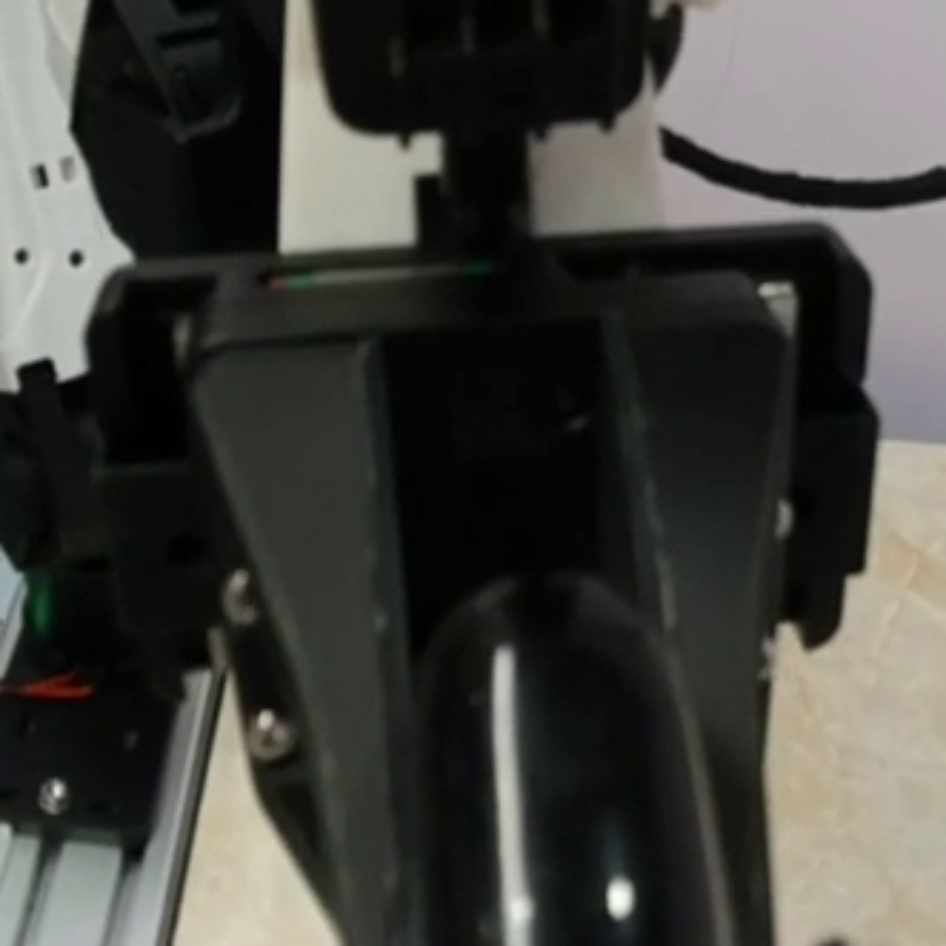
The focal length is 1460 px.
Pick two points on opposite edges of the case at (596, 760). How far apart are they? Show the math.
True size: about 2.2 cm
Endpoints: (421, 760), (704, 760)
Apparent size = 704 - 421 = 283 px
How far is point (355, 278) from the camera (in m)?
0.17
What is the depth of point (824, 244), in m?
0.19
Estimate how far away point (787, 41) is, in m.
0.67
